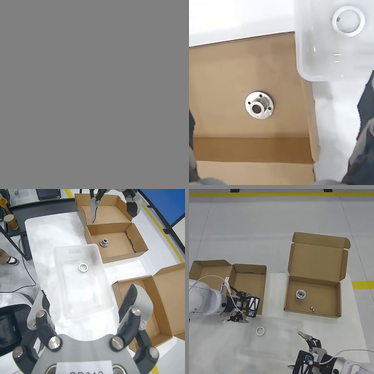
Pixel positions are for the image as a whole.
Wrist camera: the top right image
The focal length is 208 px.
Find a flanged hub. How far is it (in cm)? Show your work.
Location: (258, 104)
Opposite edges: (245, 105), (274, 105)
Size in pixels = 274 - 245 = 29 px
Real size ≈ 5.6 cm
Depth = focal length · real size / size in pixels = 208 · 5.6 / 29 = 40.2 cm
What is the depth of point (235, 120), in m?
0.424
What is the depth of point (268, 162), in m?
0.351
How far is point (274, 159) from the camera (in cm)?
35.1
